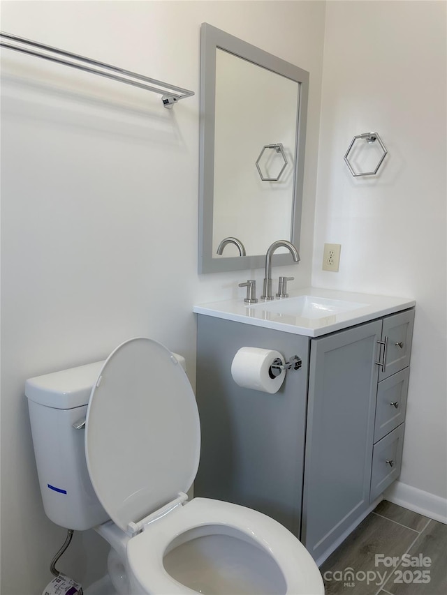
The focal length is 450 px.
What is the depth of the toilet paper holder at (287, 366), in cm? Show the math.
Edge pixels: (268, 371), (301, 359)
Real size: about 10.2 cm
Apparent size = sqrt((301 - 268)^2 + (371 - 359)^2) = 35 px
Distance = focal length * real size / apparent size = 450 * 10.2 / 35 = 131.1 cm
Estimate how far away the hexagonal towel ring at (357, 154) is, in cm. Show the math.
Edge pixels: (365, 133), (365, 177)
Real size: about 18.5 cm
Apparent size = 177 - 133 = 44 px
Distance = focal length * real size / apparent size = 450 * 18.5 / 44 = 189.2 cm
